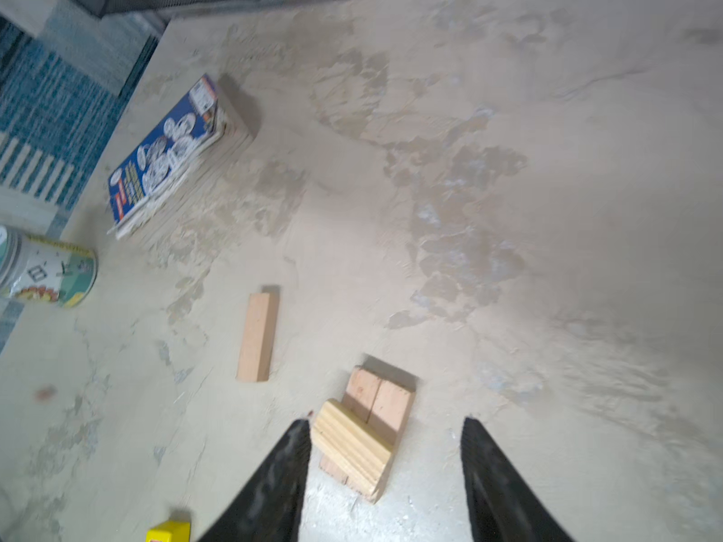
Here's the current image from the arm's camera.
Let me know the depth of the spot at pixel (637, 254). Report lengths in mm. 193
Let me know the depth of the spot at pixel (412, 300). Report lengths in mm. 252
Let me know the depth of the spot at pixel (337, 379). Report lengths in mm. 263
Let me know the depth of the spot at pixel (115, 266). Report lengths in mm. 436
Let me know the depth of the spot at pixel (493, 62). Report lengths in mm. 275
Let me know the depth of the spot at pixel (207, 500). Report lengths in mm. 287
